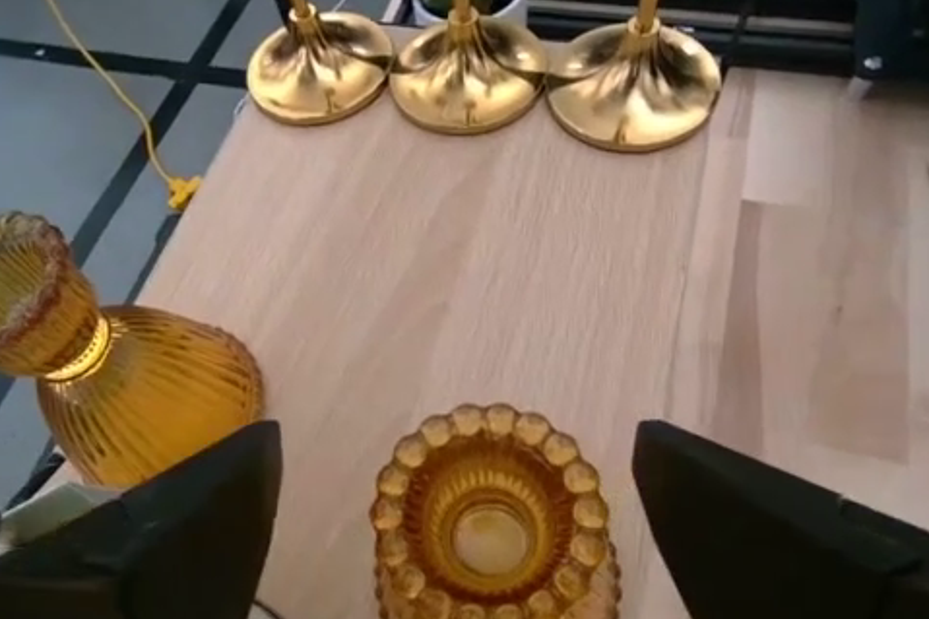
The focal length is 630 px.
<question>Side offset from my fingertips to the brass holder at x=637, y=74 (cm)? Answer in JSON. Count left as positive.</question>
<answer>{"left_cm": -7.8}</answer>
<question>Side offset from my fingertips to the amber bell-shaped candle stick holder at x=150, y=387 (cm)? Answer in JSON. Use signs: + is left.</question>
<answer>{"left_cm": 8.5}</answer>
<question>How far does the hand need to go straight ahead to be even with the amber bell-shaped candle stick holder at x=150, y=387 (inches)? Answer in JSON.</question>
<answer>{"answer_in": 2.8}</answer>
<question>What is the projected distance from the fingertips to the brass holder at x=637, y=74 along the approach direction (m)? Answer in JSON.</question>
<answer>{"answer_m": 0.166}</answer>
